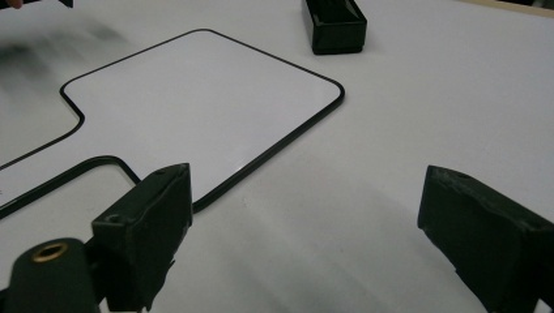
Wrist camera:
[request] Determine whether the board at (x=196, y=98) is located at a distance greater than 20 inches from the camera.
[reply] no
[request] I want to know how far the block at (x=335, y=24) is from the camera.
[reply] About 9.8 inches.
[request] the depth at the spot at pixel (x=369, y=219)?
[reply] Roughly 5.7 inches from the viewpoint.
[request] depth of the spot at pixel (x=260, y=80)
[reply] It's 9.4 inches away.
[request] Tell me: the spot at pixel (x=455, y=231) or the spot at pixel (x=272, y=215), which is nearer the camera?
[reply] The spot at pixel (x=455, y=231).
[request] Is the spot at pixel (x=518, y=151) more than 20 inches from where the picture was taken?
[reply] no
